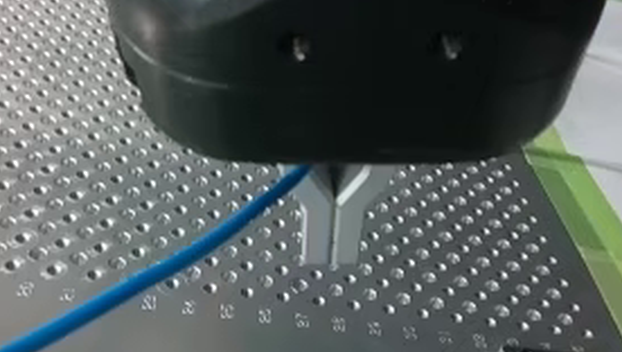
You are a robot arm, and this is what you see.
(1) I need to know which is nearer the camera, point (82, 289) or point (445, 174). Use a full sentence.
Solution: Looking at point (82, 289) and point (445, 174), the camera sits closer to point (82, 289).
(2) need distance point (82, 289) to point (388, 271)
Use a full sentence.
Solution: The 3D distance between point (82, 289) and point (388, 271) comes to 6.8 inches.
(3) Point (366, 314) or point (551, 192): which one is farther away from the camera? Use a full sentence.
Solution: Out of point (366, 314) and point (551, 192), the one further from the camera is point (551, 192).
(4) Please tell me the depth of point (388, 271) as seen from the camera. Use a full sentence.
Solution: Point (388, 271) appears at a camera distance of 15.9 inches.
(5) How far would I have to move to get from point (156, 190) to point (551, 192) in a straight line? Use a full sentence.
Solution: The segment joining point (156, 190) and point (551, 192) has a length of 11.4 inches.
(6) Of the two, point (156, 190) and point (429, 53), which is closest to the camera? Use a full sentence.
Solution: Of the two, point (156, 190) and point (429, 53), the one nearest the camera is point (429, 53).
